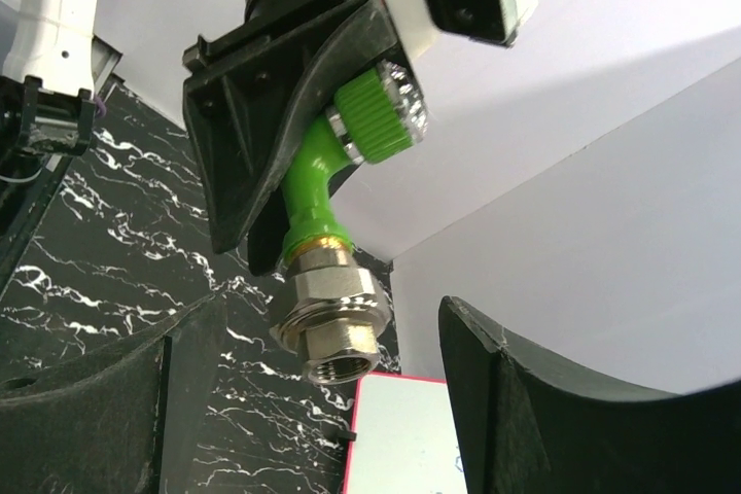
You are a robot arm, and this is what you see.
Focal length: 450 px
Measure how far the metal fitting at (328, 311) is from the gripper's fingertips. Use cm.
0.8 cm

